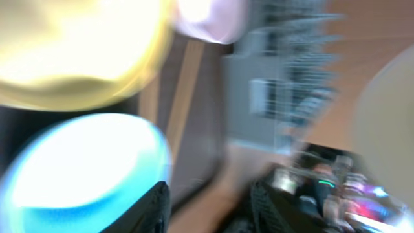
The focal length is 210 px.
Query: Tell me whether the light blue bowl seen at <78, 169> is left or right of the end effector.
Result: For the light blue bowl seen at <78, 169>, it's left.
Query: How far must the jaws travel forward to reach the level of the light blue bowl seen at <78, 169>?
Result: Looks like 3.1 inches.
